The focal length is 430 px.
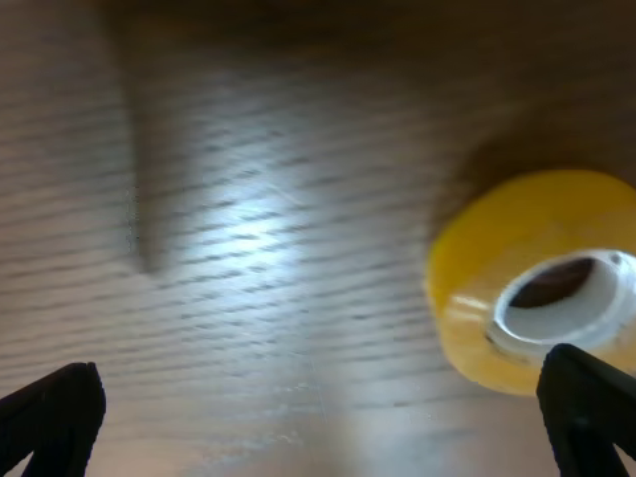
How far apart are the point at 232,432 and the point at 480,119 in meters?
0.128

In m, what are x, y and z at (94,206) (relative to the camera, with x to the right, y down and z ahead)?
(-0.055, -0.008, 0.103)

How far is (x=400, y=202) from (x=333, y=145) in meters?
0.022

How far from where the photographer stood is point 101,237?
108 millimetres

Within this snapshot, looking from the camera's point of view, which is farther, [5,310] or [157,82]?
[5,310]

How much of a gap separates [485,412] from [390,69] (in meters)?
0.117

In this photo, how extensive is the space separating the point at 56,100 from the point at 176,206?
3.4 cm

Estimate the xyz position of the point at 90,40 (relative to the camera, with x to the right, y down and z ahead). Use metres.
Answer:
(-0.045, -0.039, 0.083)

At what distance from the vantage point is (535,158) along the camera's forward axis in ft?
0.318

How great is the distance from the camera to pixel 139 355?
0.130 m

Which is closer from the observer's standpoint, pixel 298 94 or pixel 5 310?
pixel 298 94

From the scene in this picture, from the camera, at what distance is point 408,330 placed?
4.92 inches

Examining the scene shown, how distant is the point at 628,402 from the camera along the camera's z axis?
7.1 centimetres

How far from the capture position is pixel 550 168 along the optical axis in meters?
0.098

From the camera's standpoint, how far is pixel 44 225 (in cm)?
10.6

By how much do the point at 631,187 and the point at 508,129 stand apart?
34 millimetres

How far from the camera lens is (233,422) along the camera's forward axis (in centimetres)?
14.8

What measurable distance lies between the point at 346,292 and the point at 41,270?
0.271 feet

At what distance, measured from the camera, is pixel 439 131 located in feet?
0.307

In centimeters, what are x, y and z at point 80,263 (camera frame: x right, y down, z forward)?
(-6.3, 0.7, 11.2)
